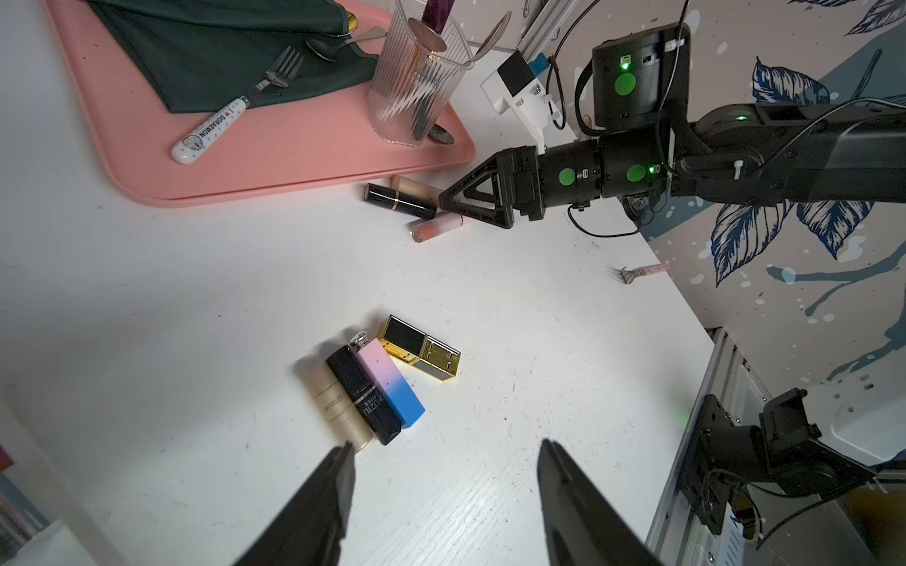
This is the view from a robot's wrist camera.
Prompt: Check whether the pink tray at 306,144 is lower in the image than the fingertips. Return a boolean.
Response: False.

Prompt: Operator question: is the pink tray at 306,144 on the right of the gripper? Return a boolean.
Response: False

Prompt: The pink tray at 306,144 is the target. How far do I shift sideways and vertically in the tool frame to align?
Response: Left: 5.6 inches, then up: 2.1 inches.

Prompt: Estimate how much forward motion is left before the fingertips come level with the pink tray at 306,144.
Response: ~11.2 inches.

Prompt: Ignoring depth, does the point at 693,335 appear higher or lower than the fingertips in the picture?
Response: Higher.

